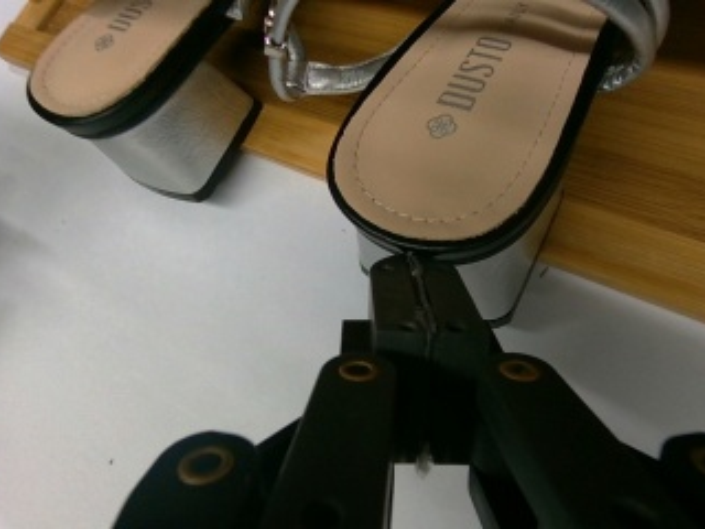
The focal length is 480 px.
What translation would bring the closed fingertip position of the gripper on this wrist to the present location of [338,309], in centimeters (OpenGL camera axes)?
(-1.7, -1.0, -6.2)

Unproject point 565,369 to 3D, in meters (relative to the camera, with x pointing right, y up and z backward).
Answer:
(0.066, -0.032, -0.146)

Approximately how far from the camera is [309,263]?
0.600 feet

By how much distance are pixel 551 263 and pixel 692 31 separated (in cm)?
9.7

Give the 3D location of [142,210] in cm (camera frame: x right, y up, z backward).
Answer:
(-9.3, 2.4, -21.6)

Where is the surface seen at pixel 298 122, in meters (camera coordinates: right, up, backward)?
(-0.021, 0.057, -0.191)

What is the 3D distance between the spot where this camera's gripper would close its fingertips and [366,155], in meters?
0.037

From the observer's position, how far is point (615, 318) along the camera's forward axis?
0.477 ft

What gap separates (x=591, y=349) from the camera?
0.145 metres

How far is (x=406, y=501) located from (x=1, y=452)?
172mm

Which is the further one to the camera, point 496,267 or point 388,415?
point 496,267

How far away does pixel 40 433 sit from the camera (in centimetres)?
19.8

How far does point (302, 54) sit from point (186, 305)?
10.6cm

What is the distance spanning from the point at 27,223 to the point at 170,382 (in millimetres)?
120

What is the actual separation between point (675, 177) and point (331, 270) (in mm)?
118

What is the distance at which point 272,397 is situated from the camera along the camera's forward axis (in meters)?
0.172

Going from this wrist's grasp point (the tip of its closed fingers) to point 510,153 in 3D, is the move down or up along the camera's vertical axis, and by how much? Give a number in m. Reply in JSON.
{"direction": "up", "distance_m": 0.033}

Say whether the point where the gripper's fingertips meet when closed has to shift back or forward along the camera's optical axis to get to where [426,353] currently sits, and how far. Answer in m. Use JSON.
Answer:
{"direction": "back", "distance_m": 0.037}

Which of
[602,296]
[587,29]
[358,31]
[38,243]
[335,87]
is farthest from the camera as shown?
[38,243]

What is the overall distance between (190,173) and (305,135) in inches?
1.79

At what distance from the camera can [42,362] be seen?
0.208 m

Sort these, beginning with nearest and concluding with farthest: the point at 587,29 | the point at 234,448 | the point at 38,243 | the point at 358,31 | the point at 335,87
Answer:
the point at 234,448 → the point at 587,29 → the point at 335,87 → the point at 358,31 → the point at 38,243

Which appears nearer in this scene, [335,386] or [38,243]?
[335,386]

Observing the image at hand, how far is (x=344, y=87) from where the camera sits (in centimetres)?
17.8

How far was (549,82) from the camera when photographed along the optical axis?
0.395 feet

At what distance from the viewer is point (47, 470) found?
0.629 ft

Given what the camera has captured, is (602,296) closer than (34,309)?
Yes
